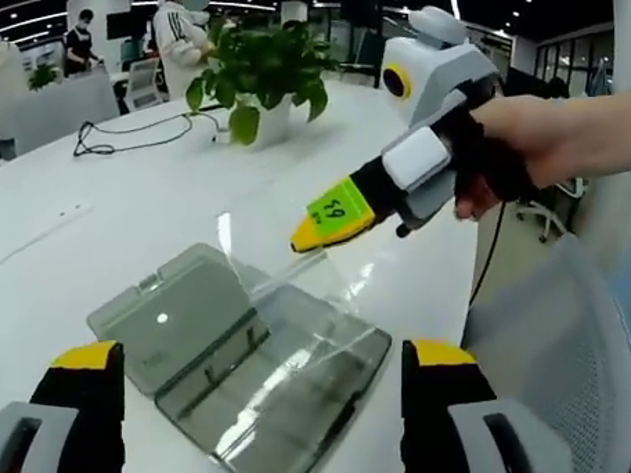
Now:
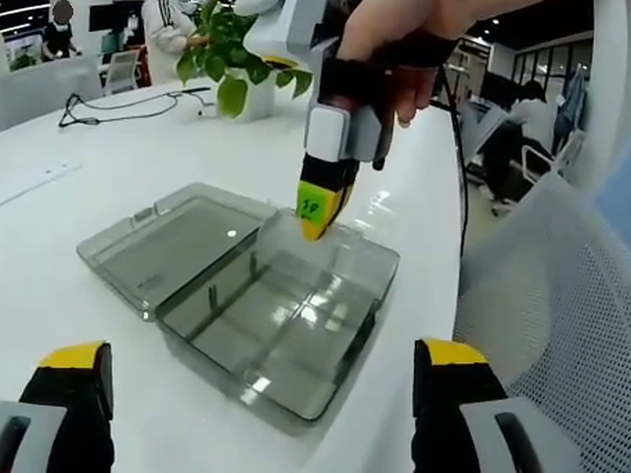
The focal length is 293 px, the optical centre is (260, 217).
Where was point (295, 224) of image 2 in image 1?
[295, 300]
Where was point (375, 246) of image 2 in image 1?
[369, 327]
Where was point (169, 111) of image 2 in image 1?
[183, 136]
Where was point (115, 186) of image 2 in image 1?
[125, 234]
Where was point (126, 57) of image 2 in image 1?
[146, 65]
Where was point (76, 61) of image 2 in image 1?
[91, 79]
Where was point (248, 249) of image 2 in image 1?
[247, 324]
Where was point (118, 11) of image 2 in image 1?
[135, 18]
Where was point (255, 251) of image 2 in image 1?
[253, 325]
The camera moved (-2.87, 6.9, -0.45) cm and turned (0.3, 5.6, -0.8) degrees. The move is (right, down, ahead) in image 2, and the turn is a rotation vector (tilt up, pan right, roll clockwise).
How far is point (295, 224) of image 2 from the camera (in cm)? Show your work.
In image 1: (295, 300)
Lens distortion: small
Without the rotation = (295, 300) rotated by (-0.3, -5.6, 0.8) degrees = (265, 301)
Parallax in y = 301 - 224 = 77 px
Pixels from centre = 301 - 217 = 84 px
Depth = (focal length * move down - pixels from centre * move ahead) / parallax = (293 * 6.9 - 84 * (-0.45)) / 77 = (2021.7 - (-37.8)) / 77 = 2059.5 / 77 = 26.7 cm
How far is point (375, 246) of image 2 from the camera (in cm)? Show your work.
In image 1: (369, 327)
Lens distortion: too large to triangulate
Depth by eye ≈ 23.0 cm
